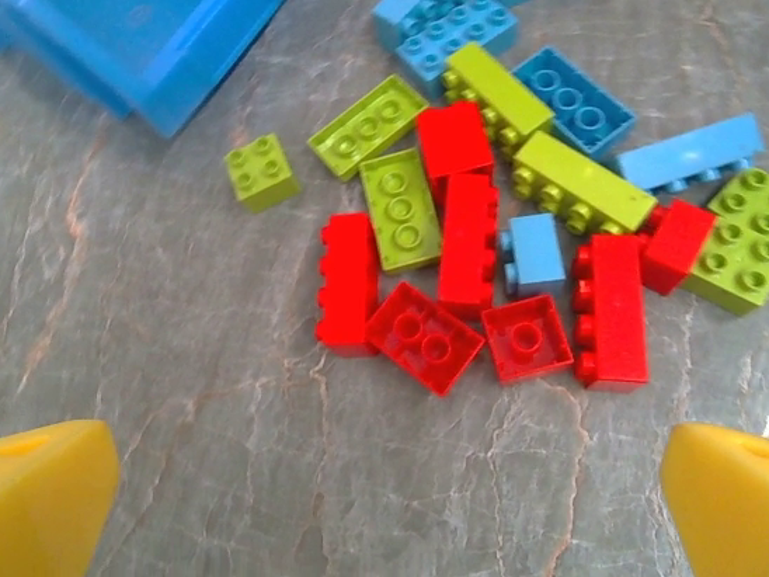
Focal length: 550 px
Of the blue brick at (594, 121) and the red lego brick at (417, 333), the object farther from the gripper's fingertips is the blue brick.
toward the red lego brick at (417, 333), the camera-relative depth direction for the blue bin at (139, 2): closer
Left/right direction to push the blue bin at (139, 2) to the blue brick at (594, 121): right.
